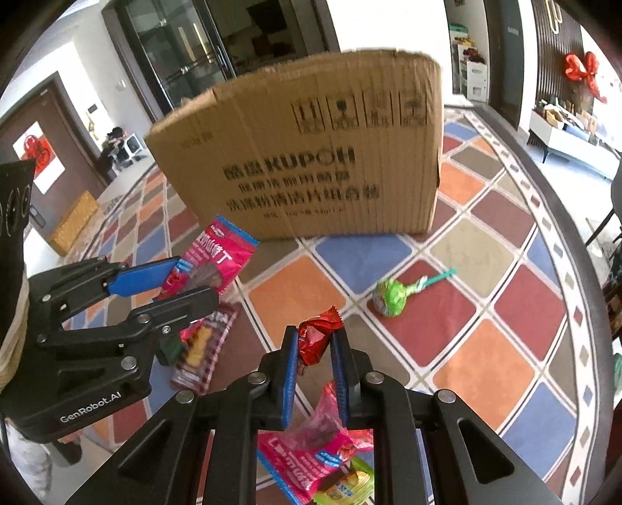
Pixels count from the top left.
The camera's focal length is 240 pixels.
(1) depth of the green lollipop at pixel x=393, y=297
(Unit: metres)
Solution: 0.152 m
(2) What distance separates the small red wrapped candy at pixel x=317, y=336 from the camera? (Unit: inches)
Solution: 4.5 in
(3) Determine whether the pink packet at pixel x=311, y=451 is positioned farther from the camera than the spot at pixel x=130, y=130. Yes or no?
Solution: no
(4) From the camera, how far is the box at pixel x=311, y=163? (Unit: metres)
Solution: 0.157 m
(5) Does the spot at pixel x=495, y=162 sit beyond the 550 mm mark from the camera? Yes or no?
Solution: no
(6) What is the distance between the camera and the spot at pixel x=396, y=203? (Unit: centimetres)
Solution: 17.5 cm
